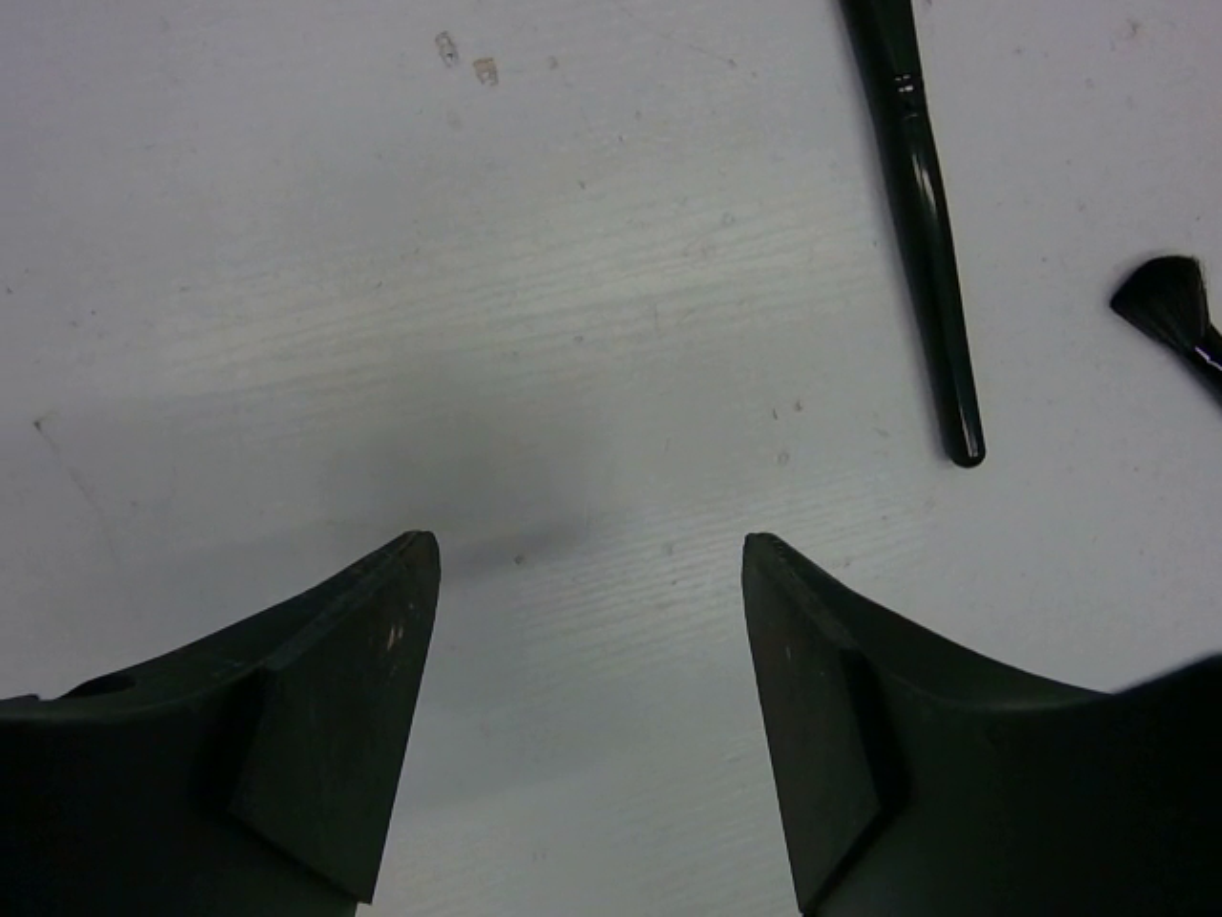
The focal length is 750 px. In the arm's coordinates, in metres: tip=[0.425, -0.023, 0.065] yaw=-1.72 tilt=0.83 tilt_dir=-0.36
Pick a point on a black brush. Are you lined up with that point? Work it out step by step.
Black brush: pixel (1159, 300)
Where the gripper would land if lowered straight down: (546, 508)
Error right in the image ≈ 0.200 m
Error up in the image ≈ 0.061 m
Image right, in the arm's axes = (cos(yaw), sin(yaw)) = (cos(-1.72), sin(-1.72)) = (-0.149, -0.989)
Image up, in the arm's axes = (-sin(yaw), cos(yaw)) = (0.989, -0.149)
Move = error right * image right + error up * image up = 0.200 * (-0.149, -0.989) + 0.061 * (0.989, -0.149) = (0.031, -0.207) m
Goal = tip + move = (0.425, -0.023) + (0.031, -0.207) = (0.456, -0.230) m
Distance to move = sqrt(0.031^2 + (-0.207)^2) = 0.209 m
Lined up (within 0.02 m)? 0.209 >= 0.02, so no
